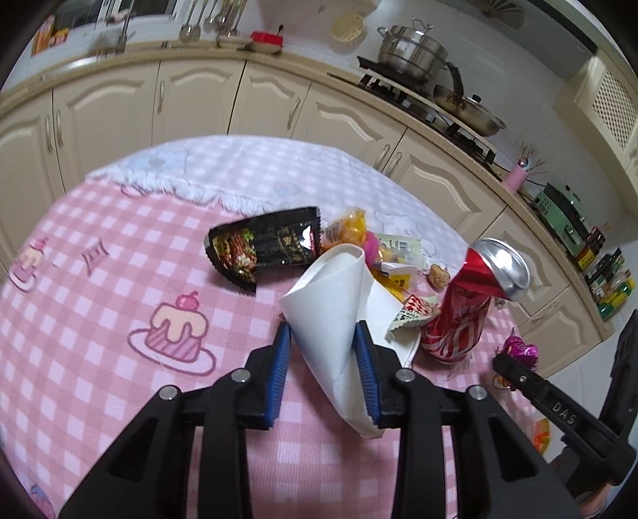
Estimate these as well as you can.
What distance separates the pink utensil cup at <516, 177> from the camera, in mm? Roughly 805 millimeters
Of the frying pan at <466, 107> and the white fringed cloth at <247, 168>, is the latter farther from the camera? No
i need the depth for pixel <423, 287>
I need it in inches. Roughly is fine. Roughly 9 inches
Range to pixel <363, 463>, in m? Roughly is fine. Roughly 0.11 meters
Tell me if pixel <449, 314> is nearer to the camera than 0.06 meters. No
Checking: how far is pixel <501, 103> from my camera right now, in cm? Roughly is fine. Roughly 76 centimeters
